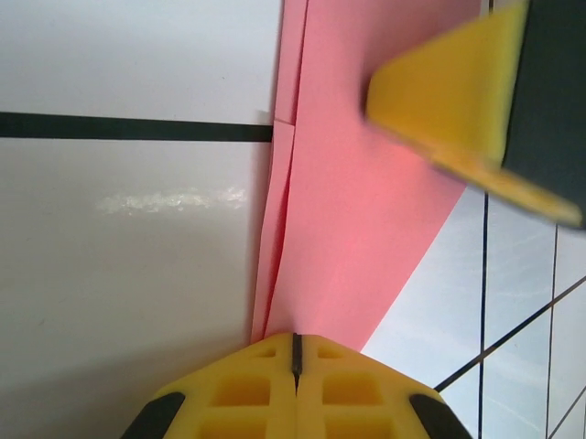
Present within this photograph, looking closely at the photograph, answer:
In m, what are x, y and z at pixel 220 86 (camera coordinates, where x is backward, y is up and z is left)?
(-0.078, 0.029, 0.015)

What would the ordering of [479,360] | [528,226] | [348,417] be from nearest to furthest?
[348,417], [479,360], [528,226]

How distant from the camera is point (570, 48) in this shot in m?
0.074

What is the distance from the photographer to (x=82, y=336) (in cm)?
6.6

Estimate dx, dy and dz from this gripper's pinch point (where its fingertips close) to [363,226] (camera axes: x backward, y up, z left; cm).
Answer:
(-1.7, 3.3, -2.1)

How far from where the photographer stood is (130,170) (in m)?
0.068

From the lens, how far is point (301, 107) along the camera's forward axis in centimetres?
9.2

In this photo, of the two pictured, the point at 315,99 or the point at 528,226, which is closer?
the point at 315,99

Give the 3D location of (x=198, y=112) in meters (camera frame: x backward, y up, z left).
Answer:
(-0.076, 0.023, 0.020)

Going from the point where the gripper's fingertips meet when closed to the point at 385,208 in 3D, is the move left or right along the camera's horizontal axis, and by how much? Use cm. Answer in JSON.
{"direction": "right", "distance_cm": 2.9}

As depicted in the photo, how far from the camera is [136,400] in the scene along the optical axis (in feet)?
0.239

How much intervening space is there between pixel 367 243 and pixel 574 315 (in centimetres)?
25.0

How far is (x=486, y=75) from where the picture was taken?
7.9 centimetres

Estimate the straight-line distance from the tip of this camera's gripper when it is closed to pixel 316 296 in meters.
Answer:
0.016

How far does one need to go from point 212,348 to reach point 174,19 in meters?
0.070

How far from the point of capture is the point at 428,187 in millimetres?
131

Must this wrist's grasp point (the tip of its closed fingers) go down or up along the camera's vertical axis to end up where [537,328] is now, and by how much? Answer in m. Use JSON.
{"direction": "down", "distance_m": 0.031}

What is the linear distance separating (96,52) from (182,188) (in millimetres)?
29

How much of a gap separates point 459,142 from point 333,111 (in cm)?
3.3

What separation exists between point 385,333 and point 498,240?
3.53 inches

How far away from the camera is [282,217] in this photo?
0.300 feet

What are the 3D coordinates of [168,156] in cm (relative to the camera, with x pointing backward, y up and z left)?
(-7.3, 1.3, 2.5)

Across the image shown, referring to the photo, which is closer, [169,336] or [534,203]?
[169,336]

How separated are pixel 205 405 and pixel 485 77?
88mm

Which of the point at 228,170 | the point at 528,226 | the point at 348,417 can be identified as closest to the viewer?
the point at 348,417

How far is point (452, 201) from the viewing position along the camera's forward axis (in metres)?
0.142

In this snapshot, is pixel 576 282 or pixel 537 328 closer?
pixel 537 328
